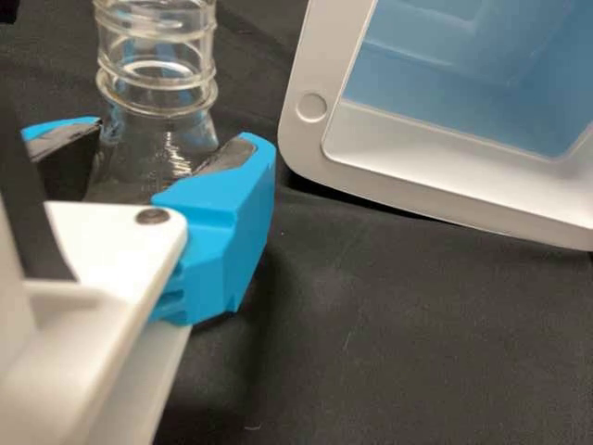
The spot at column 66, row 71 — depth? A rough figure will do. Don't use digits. Three hundred six millimetres
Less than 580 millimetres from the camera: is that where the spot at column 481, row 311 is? Yes
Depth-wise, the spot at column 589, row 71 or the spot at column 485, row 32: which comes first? The spot at column 589, row 71
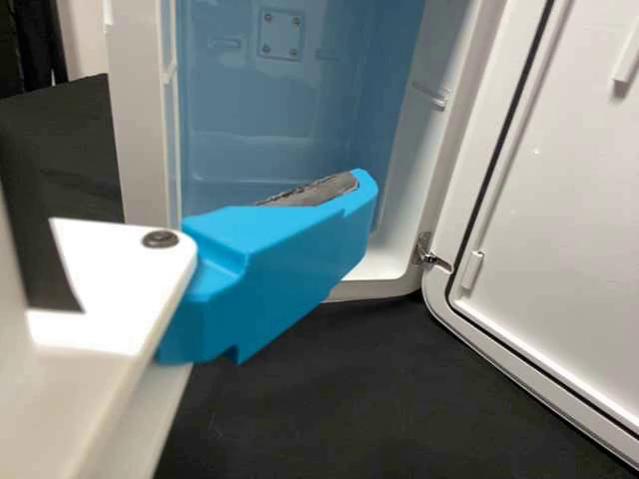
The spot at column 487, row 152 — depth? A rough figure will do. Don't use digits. Three hundred nineteen millimetres
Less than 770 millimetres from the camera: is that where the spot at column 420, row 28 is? Yes
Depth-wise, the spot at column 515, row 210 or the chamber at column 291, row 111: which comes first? The spot at column 515, row 210
